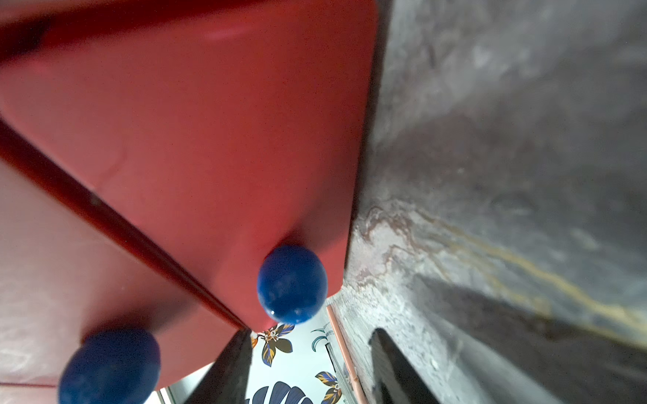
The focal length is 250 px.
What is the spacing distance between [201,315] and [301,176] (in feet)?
0.258

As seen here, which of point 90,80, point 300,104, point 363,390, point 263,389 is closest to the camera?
point 90,80

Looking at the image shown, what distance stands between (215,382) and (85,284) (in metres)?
0.047

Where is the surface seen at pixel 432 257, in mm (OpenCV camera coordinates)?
(32, 15, 74)

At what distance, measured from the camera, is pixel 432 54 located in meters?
0.050

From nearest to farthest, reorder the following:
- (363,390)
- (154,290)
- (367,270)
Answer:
1. (154,290)
2. (367,270)
3. (363,390)

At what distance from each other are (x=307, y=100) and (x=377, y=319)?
0.127 metres

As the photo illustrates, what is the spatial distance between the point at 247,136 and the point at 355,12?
0.113 feet

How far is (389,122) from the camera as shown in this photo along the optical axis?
0.070 m

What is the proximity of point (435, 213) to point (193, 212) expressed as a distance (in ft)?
0.219

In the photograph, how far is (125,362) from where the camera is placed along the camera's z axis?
0.271 feet

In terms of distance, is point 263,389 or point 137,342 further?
point 263,389

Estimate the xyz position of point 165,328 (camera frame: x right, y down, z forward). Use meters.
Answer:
(-0.069, 0.051, 0.104)

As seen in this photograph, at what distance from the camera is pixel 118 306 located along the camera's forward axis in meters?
0.082

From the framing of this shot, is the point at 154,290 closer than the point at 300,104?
No

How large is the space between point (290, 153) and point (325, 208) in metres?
0.034

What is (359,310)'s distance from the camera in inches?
7.16

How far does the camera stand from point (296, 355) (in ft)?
2.073

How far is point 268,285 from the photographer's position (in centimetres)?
9.4

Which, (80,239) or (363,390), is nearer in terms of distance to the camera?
(80,239)

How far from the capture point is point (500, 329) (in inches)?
2.32

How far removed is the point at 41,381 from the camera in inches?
3.82

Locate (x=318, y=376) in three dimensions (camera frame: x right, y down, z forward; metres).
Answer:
(-0.015, 0.425, 0.644)
